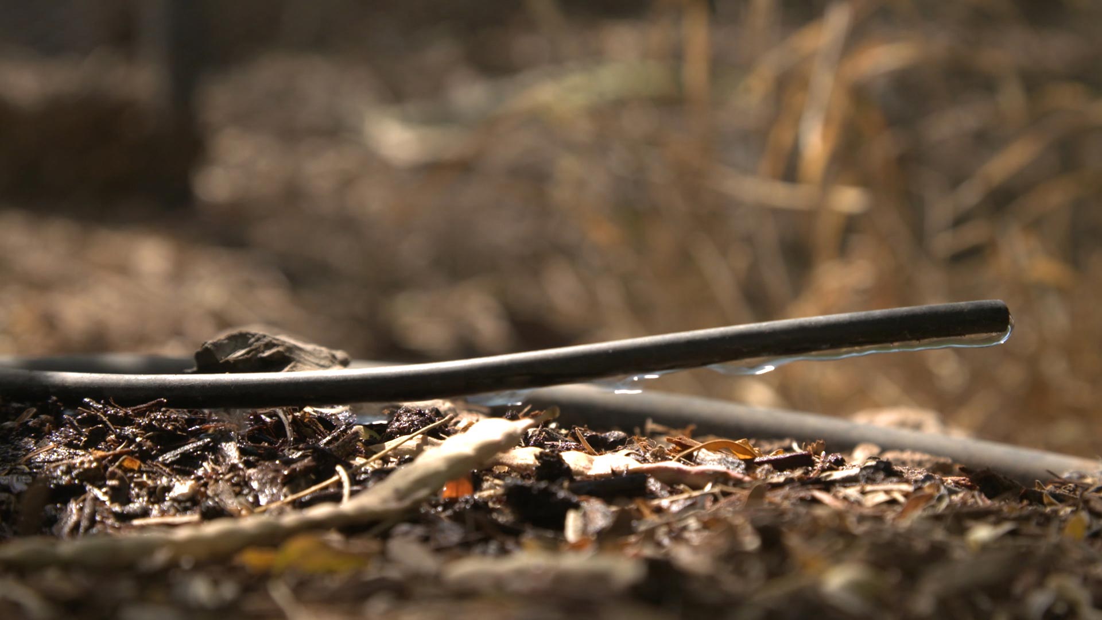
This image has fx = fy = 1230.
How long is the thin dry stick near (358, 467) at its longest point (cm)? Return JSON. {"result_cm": 4}
